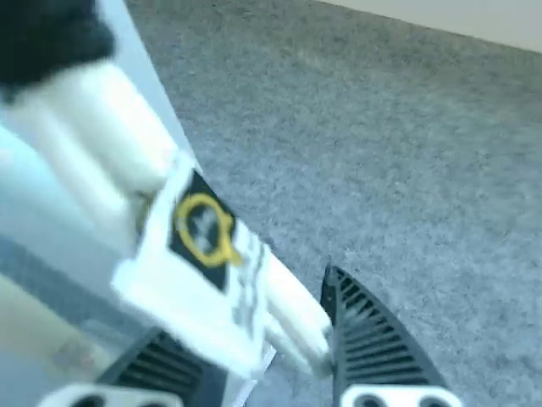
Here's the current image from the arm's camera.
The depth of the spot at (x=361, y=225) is 24.4 centimeters.
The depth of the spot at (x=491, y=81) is 35.4 centimeters.
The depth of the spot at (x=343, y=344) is 8.9 centimeters.
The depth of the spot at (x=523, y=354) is 20.2 centimeters.
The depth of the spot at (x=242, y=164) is 26.6 centimeters.
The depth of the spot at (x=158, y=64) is 32.7 centimeters.
